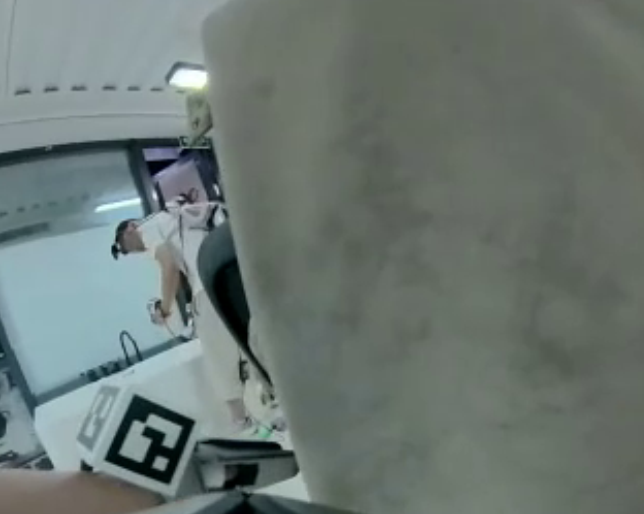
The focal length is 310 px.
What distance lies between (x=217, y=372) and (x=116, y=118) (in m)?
2.400

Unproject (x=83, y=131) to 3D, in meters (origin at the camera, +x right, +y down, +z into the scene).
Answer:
(-1.959, -1.235, 2.258)

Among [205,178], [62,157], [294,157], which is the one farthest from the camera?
[205,178]

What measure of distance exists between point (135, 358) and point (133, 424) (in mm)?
2439

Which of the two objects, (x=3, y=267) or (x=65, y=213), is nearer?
(x=3, y=267)

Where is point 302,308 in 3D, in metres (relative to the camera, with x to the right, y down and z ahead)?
(-0.009, 0.024, 0.145)

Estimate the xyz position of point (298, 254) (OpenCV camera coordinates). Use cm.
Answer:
(-1.1, -0.1, 14.7)

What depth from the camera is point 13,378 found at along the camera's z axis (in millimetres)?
1468

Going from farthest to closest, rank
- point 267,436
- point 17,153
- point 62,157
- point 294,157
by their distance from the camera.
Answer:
point 62,157
point 17,153
point 267,436
point 294,157

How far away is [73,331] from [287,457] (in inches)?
102.30

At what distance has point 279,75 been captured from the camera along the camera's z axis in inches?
5.98

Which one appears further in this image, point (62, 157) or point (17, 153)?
point (62, 157)

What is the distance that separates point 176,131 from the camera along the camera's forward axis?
3.039 m

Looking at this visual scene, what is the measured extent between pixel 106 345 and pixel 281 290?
2.725 meters

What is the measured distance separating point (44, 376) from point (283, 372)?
2.692 metres

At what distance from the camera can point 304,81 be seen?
0.147 m

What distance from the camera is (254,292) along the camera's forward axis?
15.8 cm

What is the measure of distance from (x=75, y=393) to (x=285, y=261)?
90.09 inches

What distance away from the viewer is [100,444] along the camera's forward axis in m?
0.146

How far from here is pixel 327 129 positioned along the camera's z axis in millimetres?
143

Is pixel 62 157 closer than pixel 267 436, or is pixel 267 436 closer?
pixel 267 436

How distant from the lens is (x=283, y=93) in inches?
5.95

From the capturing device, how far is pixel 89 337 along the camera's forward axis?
79.92 inches
